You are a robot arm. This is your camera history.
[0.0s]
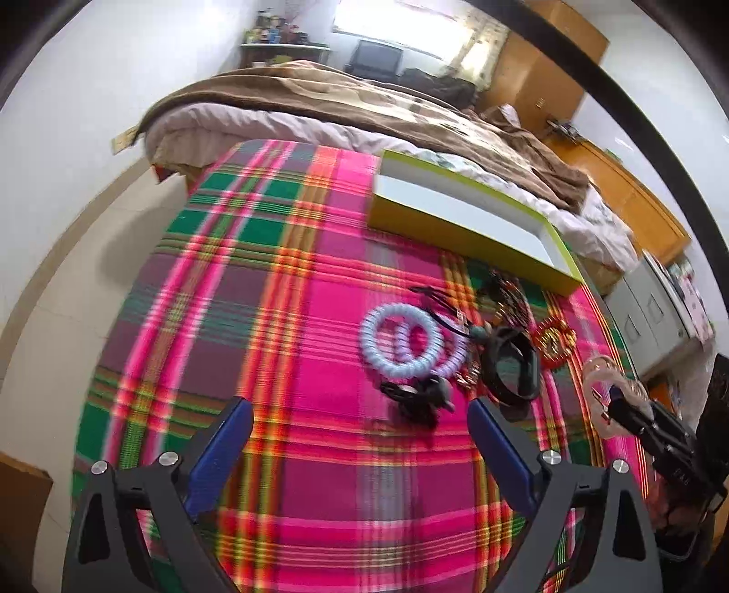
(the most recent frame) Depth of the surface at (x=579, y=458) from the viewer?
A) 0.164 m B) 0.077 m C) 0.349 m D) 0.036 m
A
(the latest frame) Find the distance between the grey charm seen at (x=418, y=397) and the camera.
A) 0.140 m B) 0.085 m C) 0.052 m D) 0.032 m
A
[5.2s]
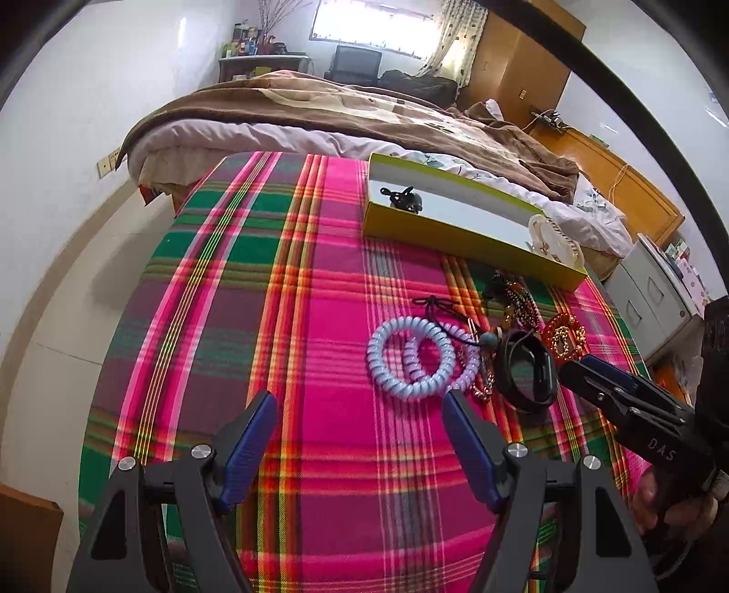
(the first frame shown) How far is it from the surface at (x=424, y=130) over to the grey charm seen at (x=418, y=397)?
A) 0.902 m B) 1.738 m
A
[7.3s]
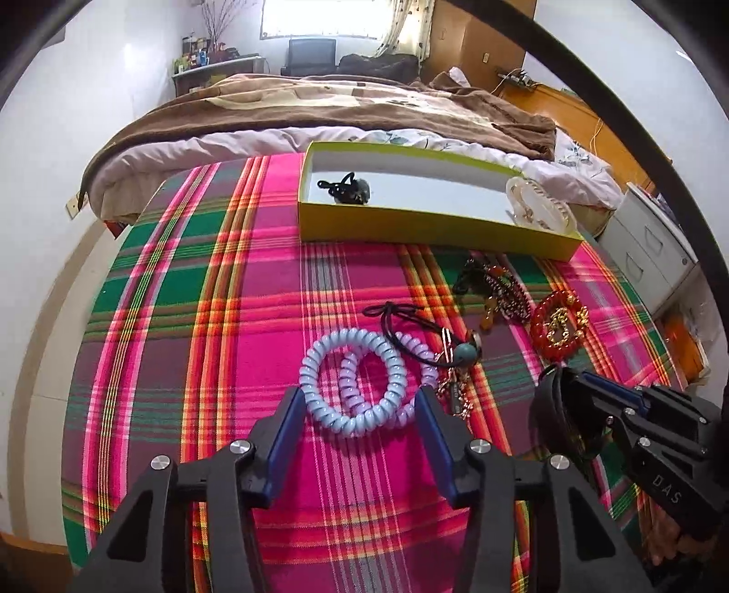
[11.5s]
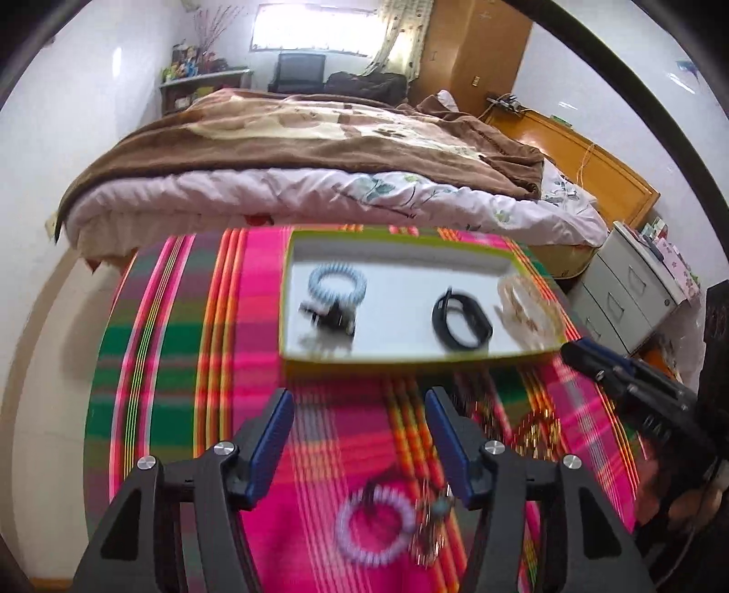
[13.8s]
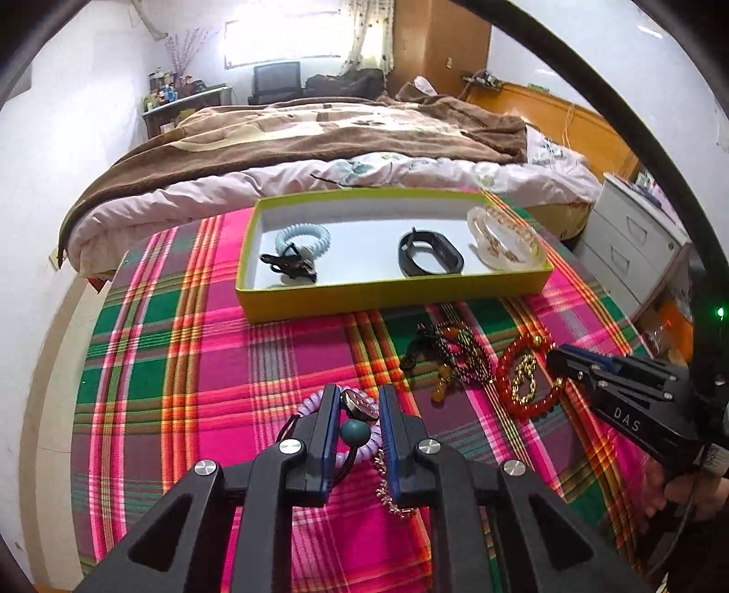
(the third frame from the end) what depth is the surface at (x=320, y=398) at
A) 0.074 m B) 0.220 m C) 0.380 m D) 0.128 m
D
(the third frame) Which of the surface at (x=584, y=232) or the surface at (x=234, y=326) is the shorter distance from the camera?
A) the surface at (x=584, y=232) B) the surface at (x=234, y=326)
B
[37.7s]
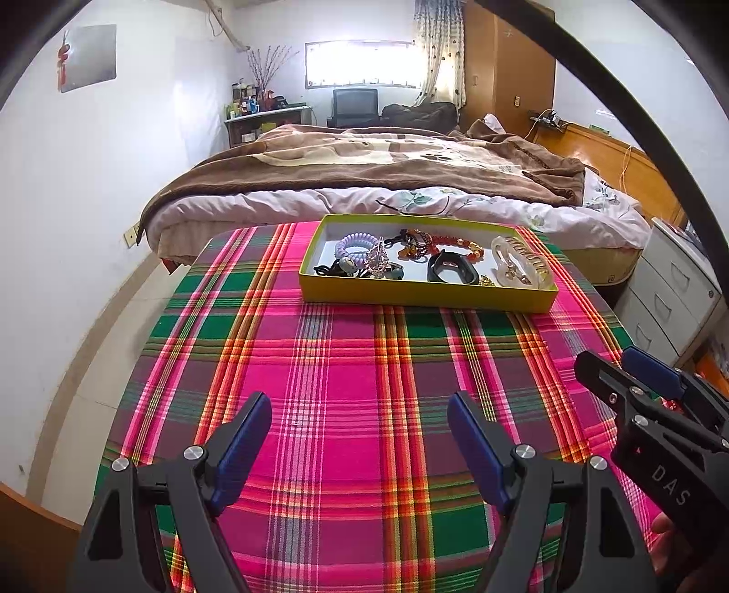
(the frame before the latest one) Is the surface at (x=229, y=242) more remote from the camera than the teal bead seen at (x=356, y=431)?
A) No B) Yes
B
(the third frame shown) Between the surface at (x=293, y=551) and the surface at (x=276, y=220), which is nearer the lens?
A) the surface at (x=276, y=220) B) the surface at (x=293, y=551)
B
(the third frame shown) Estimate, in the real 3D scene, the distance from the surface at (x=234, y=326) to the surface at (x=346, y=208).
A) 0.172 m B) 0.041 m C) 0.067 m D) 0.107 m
D
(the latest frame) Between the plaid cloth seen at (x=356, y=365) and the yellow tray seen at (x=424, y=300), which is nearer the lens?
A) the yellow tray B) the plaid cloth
B
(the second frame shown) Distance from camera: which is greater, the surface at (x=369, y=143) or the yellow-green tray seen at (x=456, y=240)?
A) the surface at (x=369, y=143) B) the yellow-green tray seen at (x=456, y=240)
A
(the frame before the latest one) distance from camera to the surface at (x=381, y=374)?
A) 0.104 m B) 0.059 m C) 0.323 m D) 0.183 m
D
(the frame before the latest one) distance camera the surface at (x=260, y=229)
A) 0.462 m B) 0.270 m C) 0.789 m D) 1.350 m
B
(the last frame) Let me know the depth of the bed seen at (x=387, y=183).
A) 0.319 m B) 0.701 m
B
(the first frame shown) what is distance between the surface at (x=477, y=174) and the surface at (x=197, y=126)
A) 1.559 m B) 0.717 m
B
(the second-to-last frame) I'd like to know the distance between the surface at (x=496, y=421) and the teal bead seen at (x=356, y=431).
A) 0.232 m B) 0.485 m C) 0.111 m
C
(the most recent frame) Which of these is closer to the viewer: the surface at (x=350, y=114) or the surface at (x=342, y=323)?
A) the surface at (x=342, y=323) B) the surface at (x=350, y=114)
A
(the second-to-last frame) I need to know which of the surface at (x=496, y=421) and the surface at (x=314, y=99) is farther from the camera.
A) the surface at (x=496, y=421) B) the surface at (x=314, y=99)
B
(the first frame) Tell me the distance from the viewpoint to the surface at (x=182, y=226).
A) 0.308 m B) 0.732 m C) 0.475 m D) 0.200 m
D
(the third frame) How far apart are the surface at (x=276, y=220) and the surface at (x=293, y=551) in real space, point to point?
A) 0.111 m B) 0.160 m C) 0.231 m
C
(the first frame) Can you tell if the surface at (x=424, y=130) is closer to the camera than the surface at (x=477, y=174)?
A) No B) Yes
A
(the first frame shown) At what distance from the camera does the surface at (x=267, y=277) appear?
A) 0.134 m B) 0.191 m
B
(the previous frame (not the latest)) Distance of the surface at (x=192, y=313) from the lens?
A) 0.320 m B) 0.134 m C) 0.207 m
C
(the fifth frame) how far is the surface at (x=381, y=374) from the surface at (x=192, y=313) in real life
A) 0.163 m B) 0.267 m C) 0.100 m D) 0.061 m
A
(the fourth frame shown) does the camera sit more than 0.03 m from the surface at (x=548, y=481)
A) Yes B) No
A
